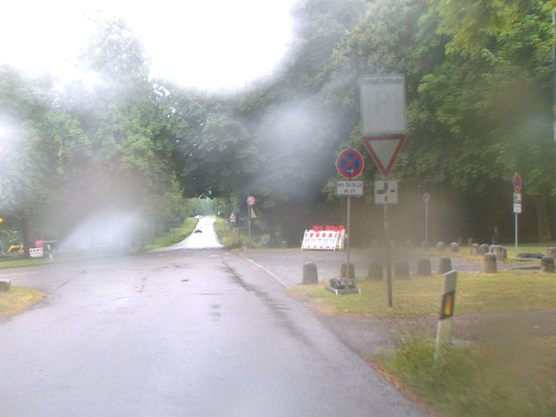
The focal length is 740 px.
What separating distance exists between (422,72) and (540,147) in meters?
11.3

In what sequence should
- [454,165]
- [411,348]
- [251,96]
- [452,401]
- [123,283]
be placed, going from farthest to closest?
[251,96]
[454,165]
[123,283]
[411,348]
[452,401]

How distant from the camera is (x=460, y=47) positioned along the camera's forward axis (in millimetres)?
13720

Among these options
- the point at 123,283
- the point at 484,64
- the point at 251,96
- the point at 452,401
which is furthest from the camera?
the point at 251,96

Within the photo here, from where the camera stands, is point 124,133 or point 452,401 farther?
point 124,133

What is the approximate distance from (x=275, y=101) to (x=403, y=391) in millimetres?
44978

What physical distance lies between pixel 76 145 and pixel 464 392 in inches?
1819

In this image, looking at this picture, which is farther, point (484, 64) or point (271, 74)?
point (271, 74)

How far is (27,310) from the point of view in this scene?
1470 centimetres

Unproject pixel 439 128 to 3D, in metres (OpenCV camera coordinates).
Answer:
(9.88, -4.67, 46.37)

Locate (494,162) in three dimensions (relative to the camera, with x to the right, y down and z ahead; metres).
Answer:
(12.45, -2.52, 43.84)

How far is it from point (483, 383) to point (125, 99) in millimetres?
52080

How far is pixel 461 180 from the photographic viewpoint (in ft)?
151

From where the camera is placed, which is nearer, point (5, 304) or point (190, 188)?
point (5, 304)

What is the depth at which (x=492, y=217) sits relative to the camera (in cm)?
5575

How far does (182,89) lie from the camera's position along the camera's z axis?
168 feet

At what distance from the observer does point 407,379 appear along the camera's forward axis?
24.6 ft

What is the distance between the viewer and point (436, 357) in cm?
743

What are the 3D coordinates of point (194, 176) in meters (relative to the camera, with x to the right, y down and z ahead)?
(-6.07, -2.23, 54.14)

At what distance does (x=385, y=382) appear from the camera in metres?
7.43

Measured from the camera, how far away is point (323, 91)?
50.1 meters

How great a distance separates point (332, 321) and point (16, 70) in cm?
4540

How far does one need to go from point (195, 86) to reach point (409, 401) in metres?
46.4
